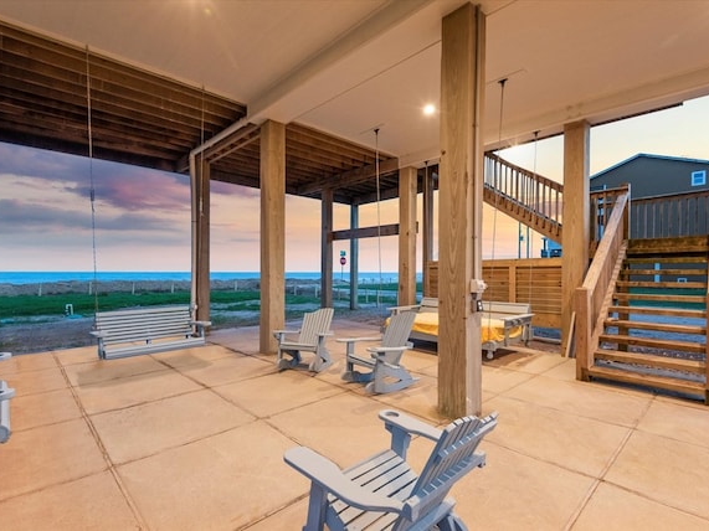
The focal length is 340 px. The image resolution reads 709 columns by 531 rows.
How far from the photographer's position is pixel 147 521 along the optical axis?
1639 mm

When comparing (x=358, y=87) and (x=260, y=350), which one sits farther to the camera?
(x=260, y=350)

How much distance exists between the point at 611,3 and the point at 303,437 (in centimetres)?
435

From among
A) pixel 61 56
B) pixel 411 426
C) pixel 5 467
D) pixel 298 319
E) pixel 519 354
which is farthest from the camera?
pixel 298 319

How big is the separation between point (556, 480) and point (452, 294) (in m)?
1.40

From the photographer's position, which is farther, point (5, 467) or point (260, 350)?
point (260, 350)

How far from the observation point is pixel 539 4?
2.97 meters

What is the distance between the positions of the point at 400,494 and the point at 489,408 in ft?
7.09

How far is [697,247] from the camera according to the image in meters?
4.89

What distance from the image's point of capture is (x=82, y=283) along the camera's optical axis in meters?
24.0

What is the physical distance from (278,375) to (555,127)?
208 inches

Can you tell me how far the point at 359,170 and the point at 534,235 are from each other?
13.4 ft

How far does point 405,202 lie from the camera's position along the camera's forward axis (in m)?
7.28

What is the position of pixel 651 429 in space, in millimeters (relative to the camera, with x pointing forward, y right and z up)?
(2807, 2343, -1303)

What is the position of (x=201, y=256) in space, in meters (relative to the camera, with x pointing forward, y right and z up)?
(6.67, -3.05, 0.19)

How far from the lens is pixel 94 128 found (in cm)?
569

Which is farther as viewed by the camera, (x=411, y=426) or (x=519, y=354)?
(x=519, y=354)

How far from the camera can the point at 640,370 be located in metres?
4.41

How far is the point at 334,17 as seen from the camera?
125 inches

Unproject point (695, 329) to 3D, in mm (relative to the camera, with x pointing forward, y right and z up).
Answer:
(3834, 3664, -688)

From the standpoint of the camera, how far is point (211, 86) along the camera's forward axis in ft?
14.6

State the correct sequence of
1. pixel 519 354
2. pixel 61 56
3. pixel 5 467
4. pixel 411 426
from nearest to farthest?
1. pixel 411 426
2. pixel 5 467
3. pixel 61 56
4. pixel 519 354

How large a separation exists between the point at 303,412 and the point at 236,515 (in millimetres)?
1289
